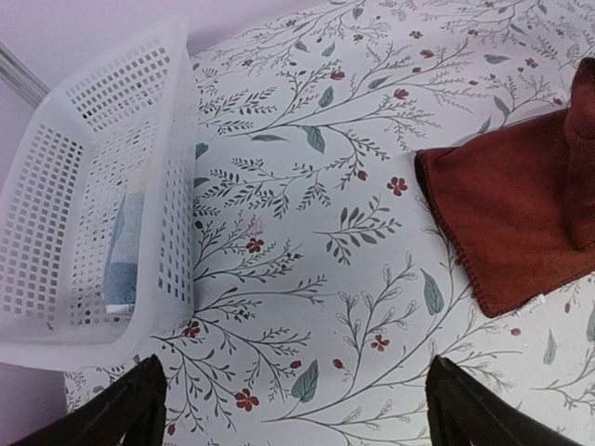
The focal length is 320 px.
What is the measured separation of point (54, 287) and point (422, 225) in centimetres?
38.8

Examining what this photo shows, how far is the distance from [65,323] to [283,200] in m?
0.28

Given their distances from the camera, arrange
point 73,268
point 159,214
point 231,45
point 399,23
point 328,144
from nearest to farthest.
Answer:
1. point 159,214
2. point 328,144
3. point 73,268
4. point 399,23
5. point 231,45

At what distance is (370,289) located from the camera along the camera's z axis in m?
0.22

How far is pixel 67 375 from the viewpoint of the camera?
0.26 m

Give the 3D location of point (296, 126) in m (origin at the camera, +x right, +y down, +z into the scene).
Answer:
(0.001, -0.090, 0.302)

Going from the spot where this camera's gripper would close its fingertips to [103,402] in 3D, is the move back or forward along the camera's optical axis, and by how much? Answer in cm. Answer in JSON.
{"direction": "back", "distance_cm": 3.2}

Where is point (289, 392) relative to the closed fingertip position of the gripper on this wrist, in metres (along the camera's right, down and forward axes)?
(-0.004, 0.074, 0.113)

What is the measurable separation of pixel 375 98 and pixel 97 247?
1.116 feet

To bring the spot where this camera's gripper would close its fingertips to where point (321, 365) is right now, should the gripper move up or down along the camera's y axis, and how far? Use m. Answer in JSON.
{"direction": "down", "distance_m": 0.053}

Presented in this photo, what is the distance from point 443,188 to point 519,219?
0.07 m

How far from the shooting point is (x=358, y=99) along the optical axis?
0.29m

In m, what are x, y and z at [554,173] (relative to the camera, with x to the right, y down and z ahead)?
(0.217, -0.038, 0.202)

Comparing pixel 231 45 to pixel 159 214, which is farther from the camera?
pixel 231 45

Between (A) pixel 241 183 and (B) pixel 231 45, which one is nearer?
(A) pixel 241 183

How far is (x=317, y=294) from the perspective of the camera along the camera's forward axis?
9.14 inches

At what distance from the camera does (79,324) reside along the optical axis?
27.7 centimetres

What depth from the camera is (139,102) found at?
1.198ft

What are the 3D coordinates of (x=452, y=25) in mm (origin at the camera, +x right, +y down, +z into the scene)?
(194, -238, 308)

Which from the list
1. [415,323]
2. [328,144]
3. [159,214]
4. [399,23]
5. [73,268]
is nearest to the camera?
[159,214]

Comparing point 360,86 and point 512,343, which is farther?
point 360,86

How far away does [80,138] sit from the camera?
1.235 ft

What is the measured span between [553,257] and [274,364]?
223 millimetres

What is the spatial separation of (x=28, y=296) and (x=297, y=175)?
320mm

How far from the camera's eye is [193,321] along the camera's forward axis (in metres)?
0.25

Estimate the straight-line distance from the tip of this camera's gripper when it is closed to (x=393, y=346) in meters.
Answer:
0.13

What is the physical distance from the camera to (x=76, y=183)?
357mm
